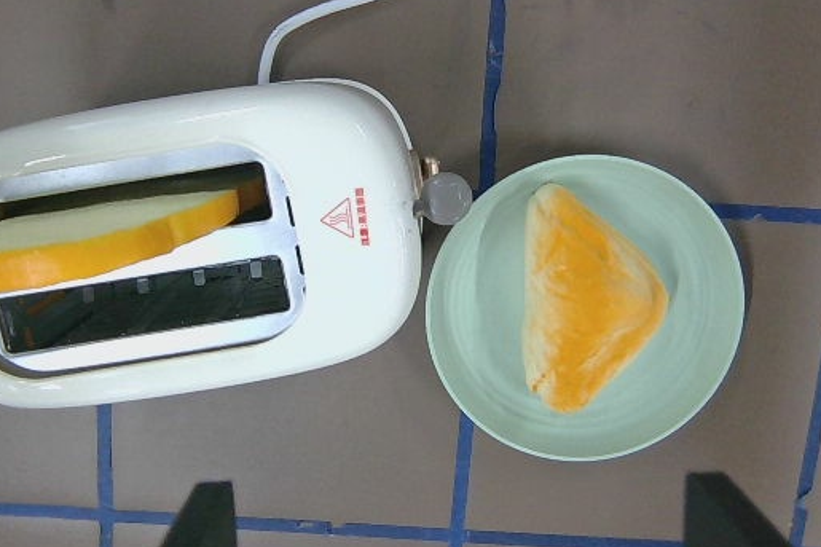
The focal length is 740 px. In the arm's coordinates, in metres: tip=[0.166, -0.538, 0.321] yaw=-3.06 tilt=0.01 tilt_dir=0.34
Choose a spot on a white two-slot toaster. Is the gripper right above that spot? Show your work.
White two-slot toaster: at (298, 287)
Where the gripper would land: (423, 257)
Error right in the image: about -0.058 m
Error up in the image: about 0.012 m (measured parallel to the ground, though from here the point appears below the landing spot)
Image right, in the arm's axes = (cos(yaw), sin(yaw)) = (cos(-3.06), sin(-3.06)) = (-0.997, -0.082)
Image up, in the arm's axes = (-sin(yaw), cos(yaw)) = (0.082, -0.997)
Move = error right * image right + error up * image up = -0.058 * (-0.997, -0.082) + 0.012 * (0.082, -0.997) = (0.059, -0.007) m
Goal = tip + move = (0.166, -0.538) + (0.059, -0.007) = (0.225, -0.545) m
Distance to move = sqrt(0.059^2 + (-0.007)^2) = 0.059 m
Lined up (within 0.02 m)? 0.059 >= 0.02, so no
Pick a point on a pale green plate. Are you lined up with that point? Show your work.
Pale green plate: at (477, 284)
Where the gripper would land: (423, 257)
Error right in the image: about 0.035 m
Error up in the image: about -0.018 m
Image right, in the arm's axes = (cos(yaw), sin(yaw)) = (cos(-3.06), sin(-3.06)) = (-0.997, -0.082)
Image up, in the arm's axes = (-sin(yaw), cos(yaw)) = (0.082, -0.997)
Move = error right * image right + error up * image up = 0.035 * (-0.997, -0.082) + (-0.018) * (0.082, -0.997) = (-0.036, 0.015) m
Goal = tip + move = (0.166, -0.538) + (-0.036, 0.015) = (0.130, -0.523) m
Distance to move = sqrt((-0.036)^2 + 0.015^2) = 0.039 m
Lined up (within 0.02 m)? 0.039 >= 0.02, so no
